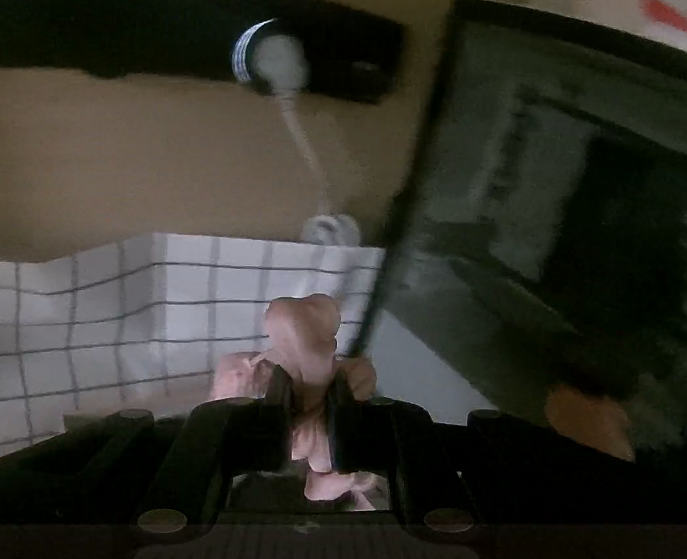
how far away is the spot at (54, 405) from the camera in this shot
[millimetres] 349 millimetres
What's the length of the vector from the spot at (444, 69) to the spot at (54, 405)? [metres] 0.437 metres
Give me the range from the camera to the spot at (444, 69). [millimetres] 377 millimetres
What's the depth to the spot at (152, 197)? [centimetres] 38.1 centimetres
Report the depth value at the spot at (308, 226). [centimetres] 45.1 centimetres
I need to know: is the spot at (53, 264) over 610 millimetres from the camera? No
